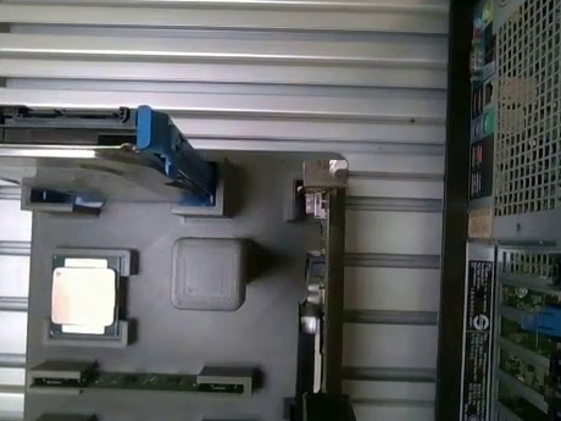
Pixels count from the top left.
- camera range to the spot at pixel (307, 14): 347 mm
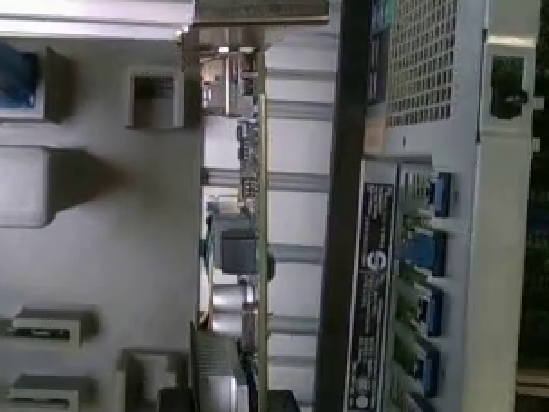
- camera range to the spot at pixel (466, 402): 233 mm
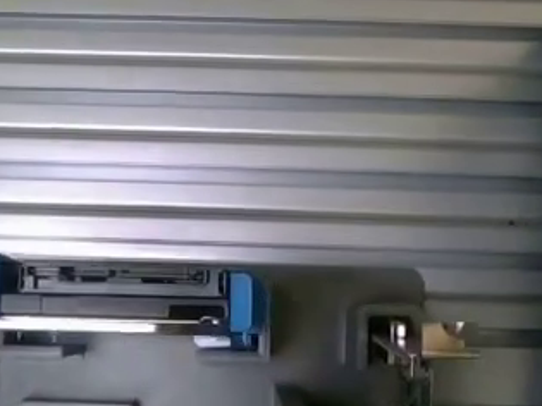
- camera range to the spot at pixel (18, 19): 375 mm
